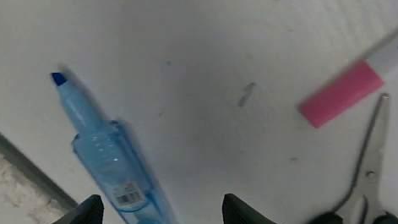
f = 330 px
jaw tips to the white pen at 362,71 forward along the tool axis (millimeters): 26
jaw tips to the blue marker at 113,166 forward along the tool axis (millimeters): 16
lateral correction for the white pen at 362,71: right
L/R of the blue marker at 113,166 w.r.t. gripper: left
